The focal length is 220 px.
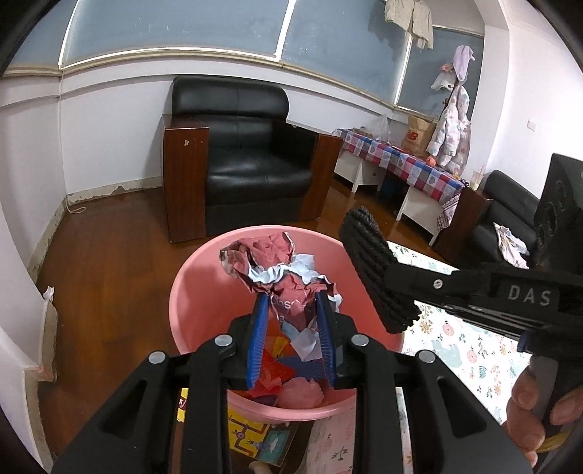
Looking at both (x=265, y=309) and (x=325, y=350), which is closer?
(x=325, y=350)

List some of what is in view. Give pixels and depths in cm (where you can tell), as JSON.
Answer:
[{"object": "black leather armchair", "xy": [241, 152], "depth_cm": 116.2}, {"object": "colourful board", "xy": [255, 437]}, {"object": "black net sleeve", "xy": [375, 269]}, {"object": "pink basin", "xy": [192, 292], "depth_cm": 20.2}, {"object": "checked-cloth side table", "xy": [397, 160], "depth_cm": 152.7}]

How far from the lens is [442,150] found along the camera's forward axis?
142.5 cm

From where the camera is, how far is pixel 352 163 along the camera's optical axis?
6.376ft

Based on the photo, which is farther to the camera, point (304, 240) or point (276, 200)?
point (276, 200)

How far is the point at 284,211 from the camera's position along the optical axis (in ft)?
3.937

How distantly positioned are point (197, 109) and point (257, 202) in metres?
0.688

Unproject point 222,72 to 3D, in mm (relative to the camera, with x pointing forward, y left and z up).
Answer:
(1114, 461, 1097)

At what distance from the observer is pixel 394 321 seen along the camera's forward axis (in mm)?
130

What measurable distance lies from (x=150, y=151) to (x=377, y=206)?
1.851 metres

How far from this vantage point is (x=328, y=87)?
157.1 cm

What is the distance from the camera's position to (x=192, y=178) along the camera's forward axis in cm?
81.8

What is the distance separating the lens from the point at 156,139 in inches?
46.98

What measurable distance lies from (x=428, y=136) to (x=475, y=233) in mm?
930

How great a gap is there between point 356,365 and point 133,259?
3.418 ft

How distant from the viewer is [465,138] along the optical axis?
132.9 cm

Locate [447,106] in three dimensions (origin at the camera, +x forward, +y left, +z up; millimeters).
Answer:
(1276, -1284, 1107)

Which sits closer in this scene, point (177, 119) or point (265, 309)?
point (265, 309)
